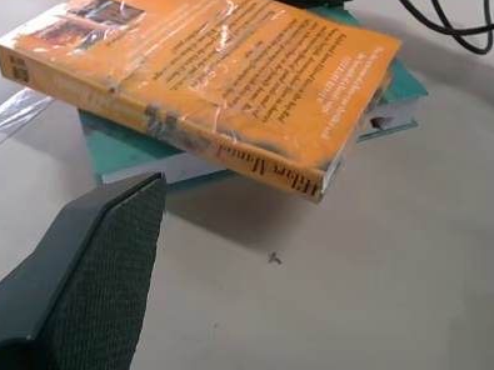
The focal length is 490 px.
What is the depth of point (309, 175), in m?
0.256
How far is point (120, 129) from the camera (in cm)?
30.0
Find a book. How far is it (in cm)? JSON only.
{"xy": [249, 81], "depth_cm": 30.2}
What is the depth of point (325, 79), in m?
0.314
